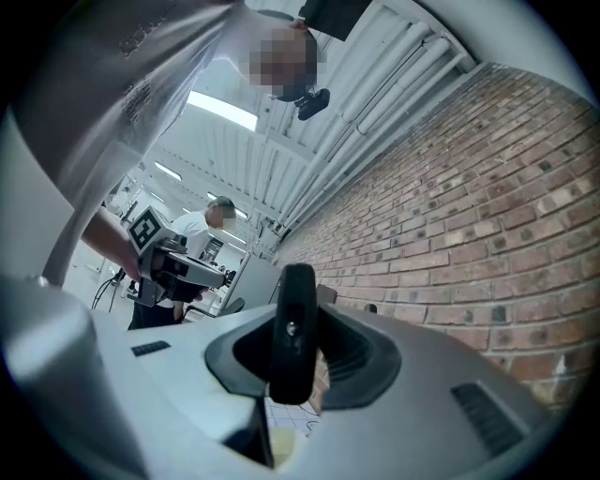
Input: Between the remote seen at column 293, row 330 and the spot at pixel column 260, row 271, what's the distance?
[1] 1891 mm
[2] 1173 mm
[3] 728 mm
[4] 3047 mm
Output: 1
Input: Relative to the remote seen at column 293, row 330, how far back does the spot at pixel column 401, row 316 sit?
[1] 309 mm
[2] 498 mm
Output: 1
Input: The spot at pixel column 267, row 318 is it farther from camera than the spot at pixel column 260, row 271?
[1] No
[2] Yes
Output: 1
